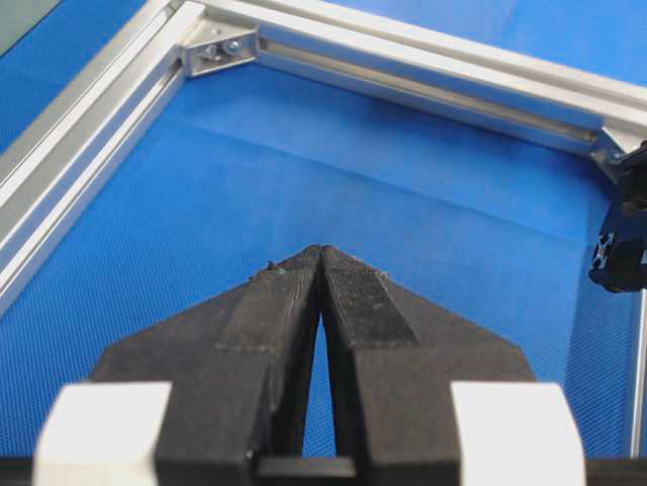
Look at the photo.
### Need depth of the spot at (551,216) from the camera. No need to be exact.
0.29 metres.

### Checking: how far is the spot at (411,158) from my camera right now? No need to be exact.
0.31 metres.

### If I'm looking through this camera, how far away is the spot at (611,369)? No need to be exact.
0.25 metres.

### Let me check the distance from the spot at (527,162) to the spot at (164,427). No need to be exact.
0.28 metres.

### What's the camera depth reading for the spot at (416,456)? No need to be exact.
0.06 metres.

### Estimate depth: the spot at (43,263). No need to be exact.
0.26 metres.

